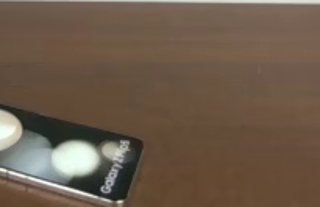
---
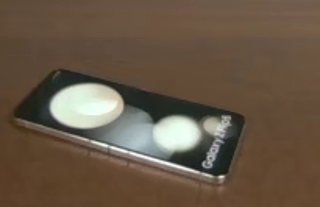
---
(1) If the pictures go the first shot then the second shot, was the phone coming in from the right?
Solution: no
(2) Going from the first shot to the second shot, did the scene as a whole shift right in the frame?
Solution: yes
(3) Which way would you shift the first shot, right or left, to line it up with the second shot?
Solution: right
